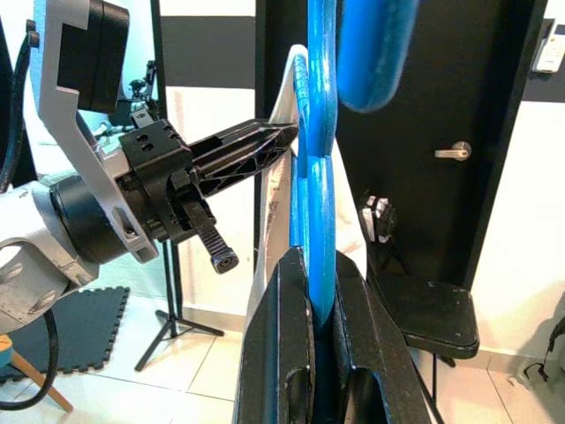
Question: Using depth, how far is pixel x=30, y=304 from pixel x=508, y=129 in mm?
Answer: 1064

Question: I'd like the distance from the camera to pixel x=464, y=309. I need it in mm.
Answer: 948

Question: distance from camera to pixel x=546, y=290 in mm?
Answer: 1027

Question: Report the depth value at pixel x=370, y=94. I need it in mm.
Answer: 66

